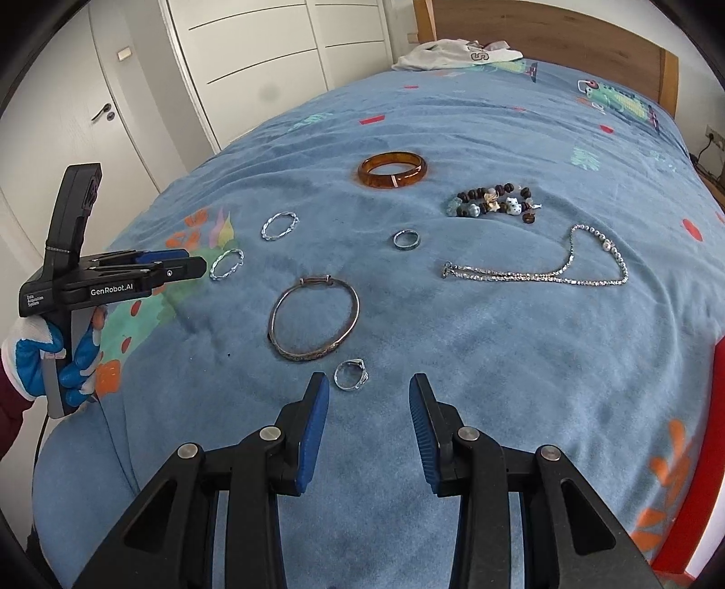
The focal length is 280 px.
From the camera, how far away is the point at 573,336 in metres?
0.136

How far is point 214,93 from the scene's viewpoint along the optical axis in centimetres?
73.9

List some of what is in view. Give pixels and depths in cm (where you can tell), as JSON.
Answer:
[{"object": "blue printed bedspread", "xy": [498, 362], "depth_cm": 14.1}, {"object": "translucent amber bangle", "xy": [393, 170]}, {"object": "silver chain necklace", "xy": [541, 277]}, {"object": "small dark band ring", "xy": [407, 238]}, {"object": "raised setting", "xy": [351, 374], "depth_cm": 16.0}, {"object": "thin oval metal bangle", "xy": [313, 319]}]

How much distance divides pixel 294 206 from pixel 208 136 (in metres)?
0.998

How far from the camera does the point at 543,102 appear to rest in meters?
0.463

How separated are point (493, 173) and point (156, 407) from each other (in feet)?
1.251

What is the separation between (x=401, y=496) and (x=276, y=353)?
0.122 meters

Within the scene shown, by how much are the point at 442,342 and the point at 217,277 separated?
0.212 meters

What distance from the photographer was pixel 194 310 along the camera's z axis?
224mm

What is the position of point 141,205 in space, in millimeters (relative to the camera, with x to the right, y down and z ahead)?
(-1293, -592, 1108)

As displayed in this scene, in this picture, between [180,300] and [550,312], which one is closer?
[550,312]

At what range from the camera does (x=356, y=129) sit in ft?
1.232

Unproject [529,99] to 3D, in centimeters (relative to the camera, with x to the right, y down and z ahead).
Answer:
(41.3, -54.2, 47.8)

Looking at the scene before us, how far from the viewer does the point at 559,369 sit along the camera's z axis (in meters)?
0.128

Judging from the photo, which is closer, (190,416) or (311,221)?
(190,416)

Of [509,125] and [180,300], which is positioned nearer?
[180,300]

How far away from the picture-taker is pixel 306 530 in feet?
0.357

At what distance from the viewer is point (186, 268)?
0.197 metres
